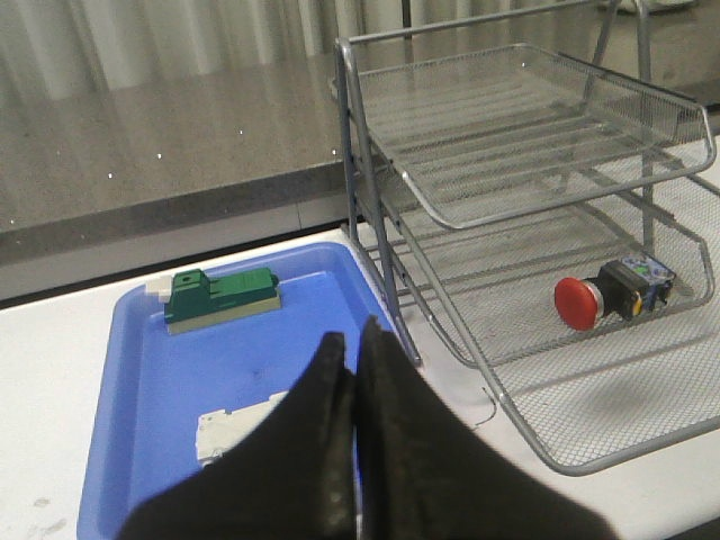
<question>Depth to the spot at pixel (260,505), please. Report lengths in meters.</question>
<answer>0.061 m</answer>
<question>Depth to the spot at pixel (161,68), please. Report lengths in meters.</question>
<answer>1.201 m</answer>
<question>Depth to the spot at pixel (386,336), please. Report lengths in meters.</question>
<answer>0.112 m</answer>
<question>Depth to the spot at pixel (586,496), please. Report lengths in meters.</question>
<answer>0.378 m</answer>
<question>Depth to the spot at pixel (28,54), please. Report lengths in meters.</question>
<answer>1.123 m</answer>
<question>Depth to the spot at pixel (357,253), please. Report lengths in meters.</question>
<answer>0.669 m</answer>
